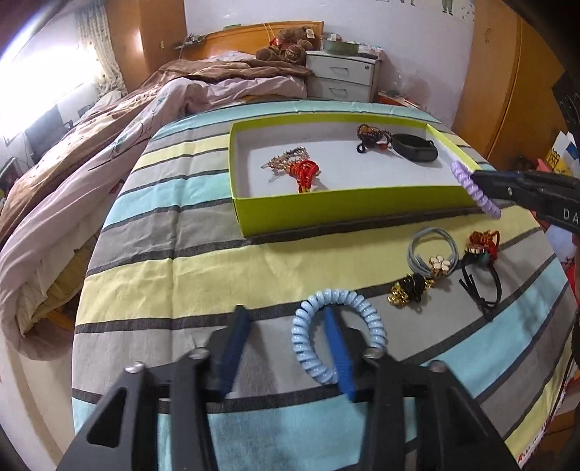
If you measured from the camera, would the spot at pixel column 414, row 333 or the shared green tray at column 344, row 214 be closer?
the spot at pixel column 414, row 333
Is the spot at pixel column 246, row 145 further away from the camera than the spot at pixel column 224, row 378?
yes
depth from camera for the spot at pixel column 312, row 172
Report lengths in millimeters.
about 166 millimeters
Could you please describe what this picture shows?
A robot gripper reaches over a striped tablecloth scattered with hair ties and similar accessories, near an open box and with a bed in the background.
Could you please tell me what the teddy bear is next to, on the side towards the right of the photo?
A small set of drawers
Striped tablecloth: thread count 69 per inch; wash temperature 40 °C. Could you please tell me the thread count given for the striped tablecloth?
69 per inch
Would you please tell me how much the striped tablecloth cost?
I'm sorry, but the photo can't tell me what the tablecloth cost.
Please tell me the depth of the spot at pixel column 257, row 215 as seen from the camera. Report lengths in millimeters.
about 142 millimeters
